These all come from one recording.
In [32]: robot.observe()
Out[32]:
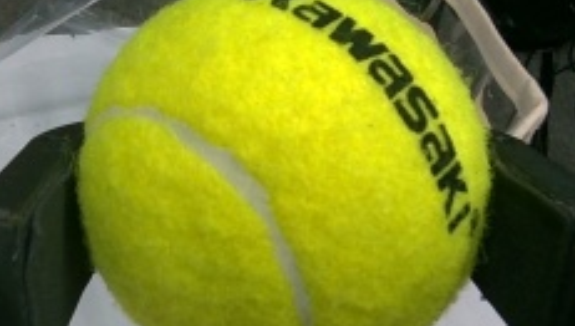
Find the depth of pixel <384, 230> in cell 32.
About 6.7 centimetres.
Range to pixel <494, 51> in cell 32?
Approximately 22.5 centimetres.
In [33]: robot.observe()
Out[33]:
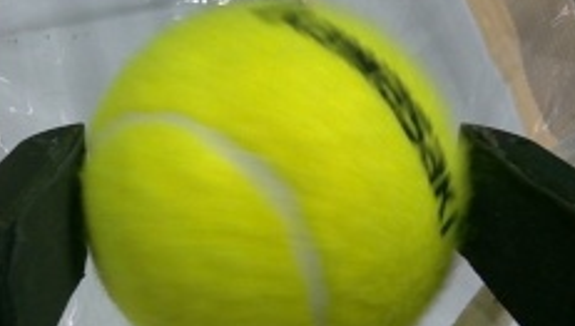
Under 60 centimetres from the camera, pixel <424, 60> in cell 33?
yep
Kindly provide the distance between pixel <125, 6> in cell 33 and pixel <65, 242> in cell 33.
It comes to 27.6 centimetres.
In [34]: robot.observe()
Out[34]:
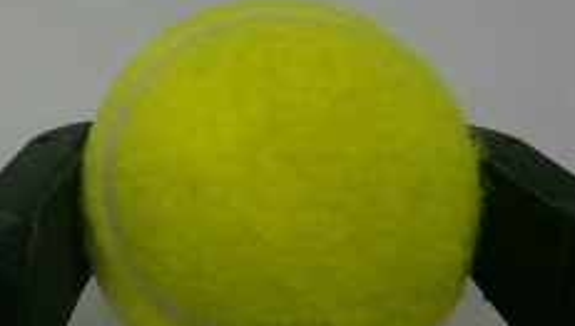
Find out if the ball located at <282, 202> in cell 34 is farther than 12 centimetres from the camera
nope
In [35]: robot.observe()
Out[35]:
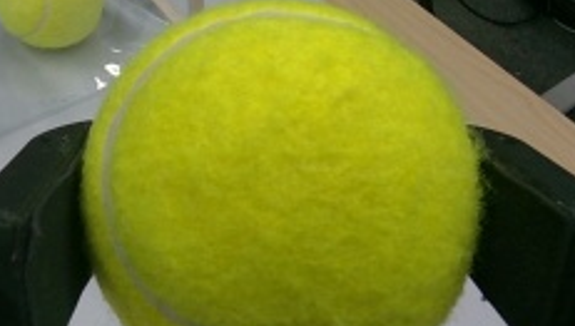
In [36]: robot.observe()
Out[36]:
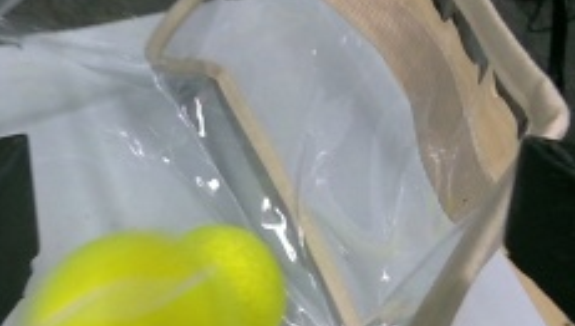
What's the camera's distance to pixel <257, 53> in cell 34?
Maybe 7.3 centimetres.
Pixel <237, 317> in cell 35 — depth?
It's roughly 7.2 centimetres from the lens.
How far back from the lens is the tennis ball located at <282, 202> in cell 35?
About 7.1 centimetres from the camera.
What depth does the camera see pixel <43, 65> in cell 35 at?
It's 32.6 centimetres away.
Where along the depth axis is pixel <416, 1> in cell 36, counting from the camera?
Roughly 24.0 centimetres from the viewpoint.
